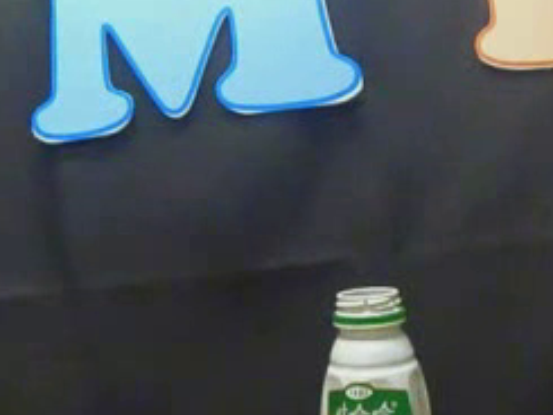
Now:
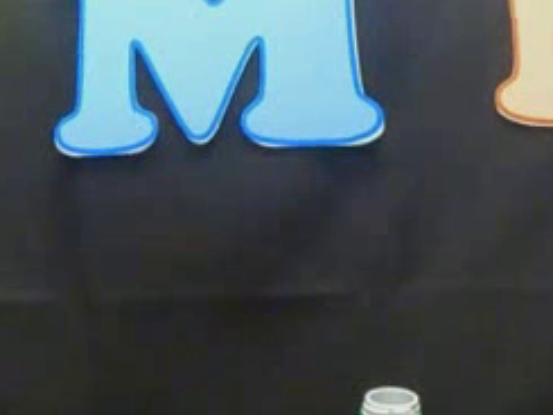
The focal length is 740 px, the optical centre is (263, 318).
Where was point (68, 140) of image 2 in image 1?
[46, 127]
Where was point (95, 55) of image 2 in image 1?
[68, 42]
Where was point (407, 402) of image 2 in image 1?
[384, 294]
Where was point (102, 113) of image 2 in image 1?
[77, 97]
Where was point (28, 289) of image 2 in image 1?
[13, 282]
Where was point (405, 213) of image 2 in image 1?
[395, 172]
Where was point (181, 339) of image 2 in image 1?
[173, 323]
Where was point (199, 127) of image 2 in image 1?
[175, 101]
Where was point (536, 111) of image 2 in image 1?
[518, 55]
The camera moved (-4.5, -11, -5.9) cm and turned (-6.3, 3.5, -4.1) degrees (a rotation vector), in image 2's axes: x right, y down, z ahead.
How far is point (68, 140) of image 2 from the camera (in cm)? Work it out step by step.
Match in image 1: (46, 127)
Lens distortion: too large to triangulate
Depth ≈ 74.0 cm
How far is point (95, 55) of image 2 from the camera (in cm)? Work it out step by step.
Match in image 1: (68, 42)
Lens distortion: too large to triangulate
Depth ≈ 71.7 cm
